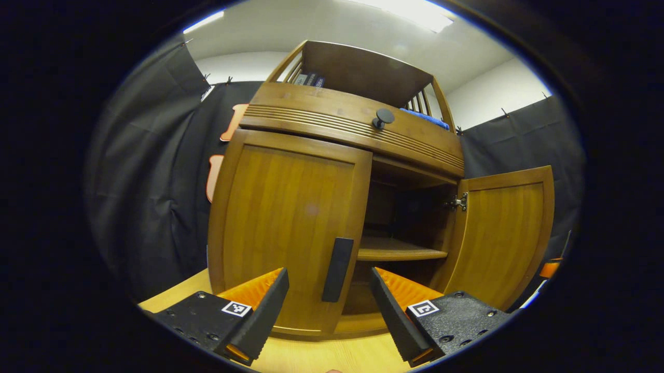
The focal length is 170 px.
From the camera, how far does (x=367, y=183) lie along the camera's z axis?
0.986 ft

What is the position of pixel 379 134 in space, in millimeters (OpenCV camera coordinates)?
(100, -128, 313)

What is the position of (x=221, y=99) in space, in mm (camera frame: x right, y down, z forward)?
(-722, -675, 769)

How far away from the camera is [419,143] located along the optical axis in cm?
32.6

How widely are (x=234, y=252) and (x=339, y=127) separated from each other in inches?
12.99

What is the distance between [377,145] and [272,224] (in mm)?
256

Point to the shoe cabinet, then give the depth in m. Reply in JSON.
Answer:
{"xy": [353, 129], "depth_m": 0.305}

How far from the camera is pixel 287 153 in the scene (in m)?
0.278

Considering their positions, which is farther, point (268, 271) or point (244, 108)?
point (244, 108)

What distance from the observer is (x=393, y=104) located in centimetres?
76.9

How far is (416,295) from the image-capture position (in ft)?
0.268

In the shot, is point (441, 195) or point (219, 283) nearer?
point (219, 283)

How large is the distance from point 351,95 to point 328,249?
377mm

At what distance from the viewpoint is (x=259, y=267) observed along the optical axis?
0.248 m

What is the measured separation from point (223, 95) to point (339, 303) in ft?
4.379

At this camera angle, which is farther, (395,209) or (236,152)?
(395,209)

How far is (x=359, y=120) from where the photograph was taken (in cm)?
31.3

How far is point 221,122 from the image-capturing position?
76.3 centimetres
